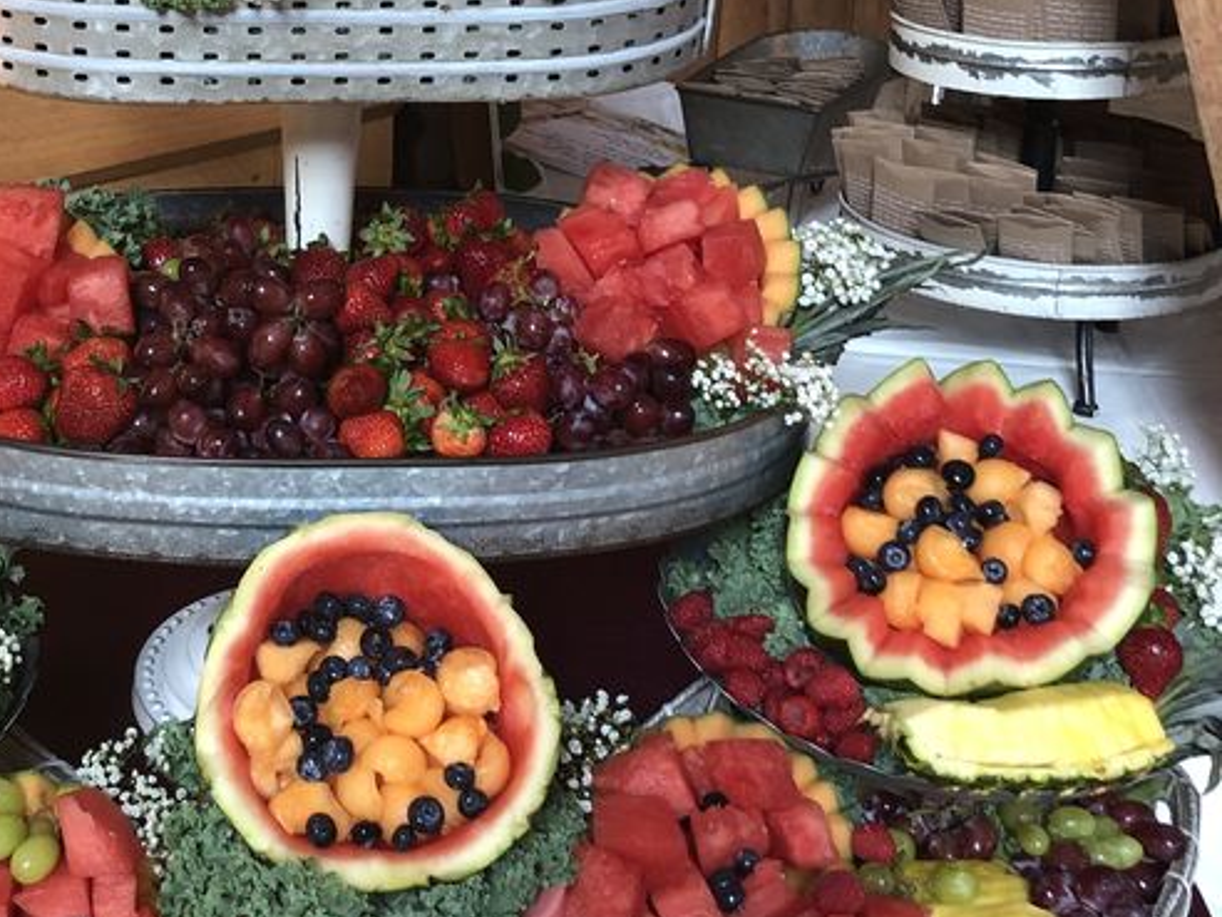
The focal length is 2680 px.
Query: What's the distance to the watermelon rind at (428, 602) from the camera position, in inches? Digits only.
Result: 51.9
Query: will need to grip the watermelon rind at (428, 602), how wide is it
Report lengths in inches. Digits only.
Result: 6.7
